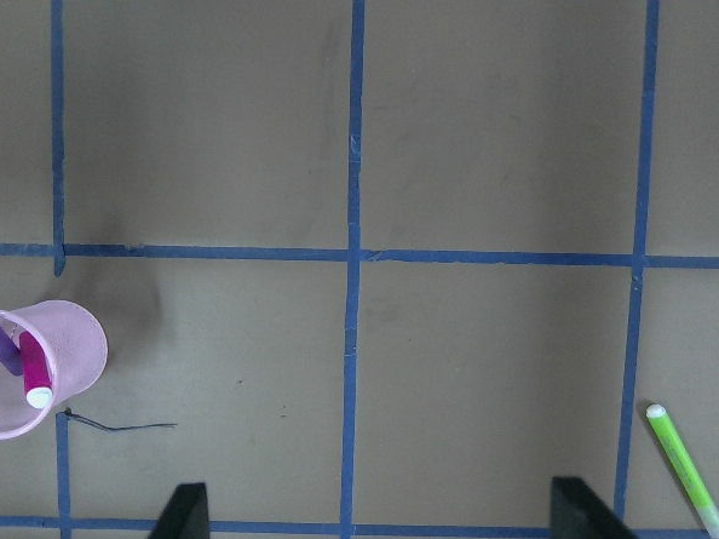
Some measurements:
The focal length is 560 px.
How far must you still advance to be level with the pink pen seen at <34, 362> (cm)? Spell it out. twenty-four centimetres
How far must I translate sideways so my jaws align with the pink pen seen at <34, 362> (cm)? Spell it out. left: twenty-two centimetres
